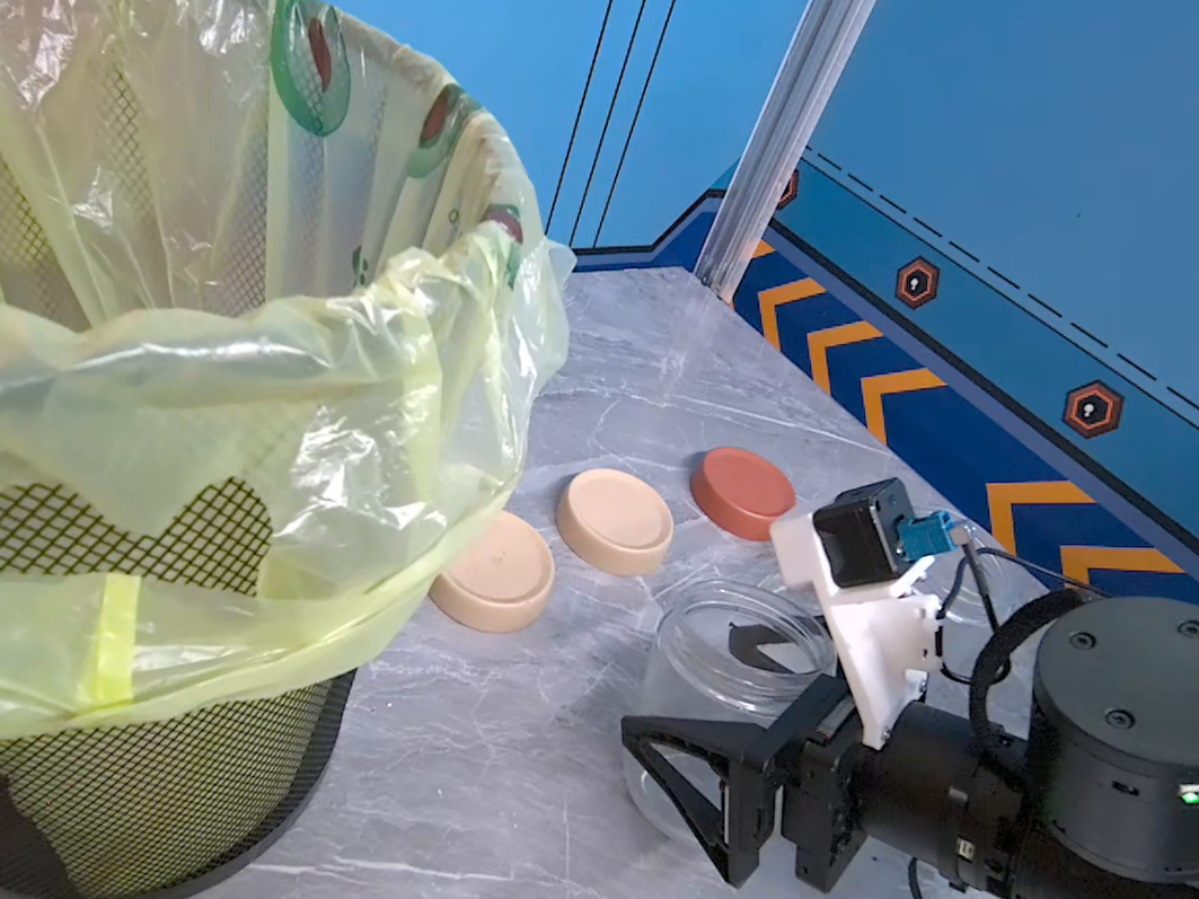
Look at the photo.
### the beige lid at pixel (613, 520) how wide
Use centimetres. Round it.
Somewhere near 8 cm.

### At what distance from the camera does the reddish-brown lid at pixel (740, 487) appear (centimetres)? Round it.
Estimated at 59 cm.

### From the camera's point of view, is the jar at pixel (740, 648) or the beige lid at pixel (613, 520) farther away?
The beige lid sits farther back.

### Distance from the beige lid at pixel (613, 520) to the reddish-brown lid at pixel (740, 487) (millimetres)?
Just about 130 mm.

